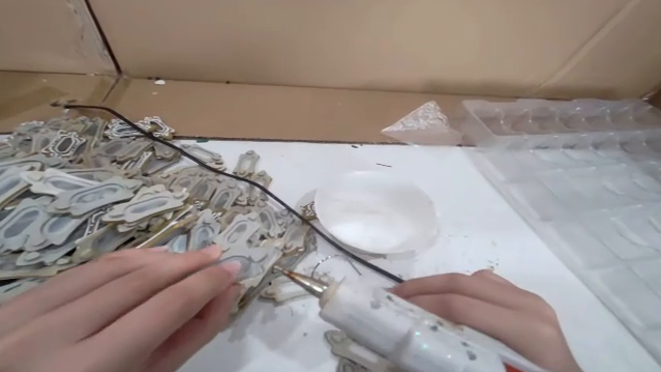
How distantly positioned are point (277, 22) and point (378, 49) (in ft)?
0.496

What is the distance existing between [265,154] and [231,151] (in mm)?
41

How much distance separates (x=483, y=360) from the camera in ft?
0.422

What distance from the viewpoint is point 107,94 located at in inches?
16.54

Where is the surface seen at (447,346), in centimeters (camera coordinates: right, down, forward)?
(4.4, 8.1, 13.0)

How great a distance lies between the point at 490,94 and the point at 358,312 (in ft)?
1.937

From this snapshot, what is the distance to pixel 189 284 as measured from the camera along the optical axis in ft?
0.440

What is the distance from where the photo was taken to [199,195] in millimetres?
316

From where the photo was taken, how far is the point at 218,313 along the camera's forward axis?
0.162m

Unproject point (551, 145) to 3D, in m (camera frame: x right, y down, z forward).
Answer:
(0.305, -0.075, 0.460)

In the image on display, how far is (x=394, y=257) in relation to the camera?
31.8cm

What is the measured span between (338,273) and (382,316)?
16.8 cm

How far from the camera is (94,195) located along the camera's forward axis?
227mm

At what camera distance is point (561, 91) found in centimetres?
59.7

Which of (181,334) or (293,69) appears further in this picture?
(293,69)

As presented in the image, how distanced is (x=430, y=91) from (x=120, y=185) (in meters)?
0.510

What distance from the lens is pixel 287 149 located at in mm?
410

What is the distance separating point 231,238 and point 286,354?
118mm

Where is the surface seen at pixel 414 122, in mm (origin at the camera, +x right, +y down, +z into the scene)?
(118, -120, 462)
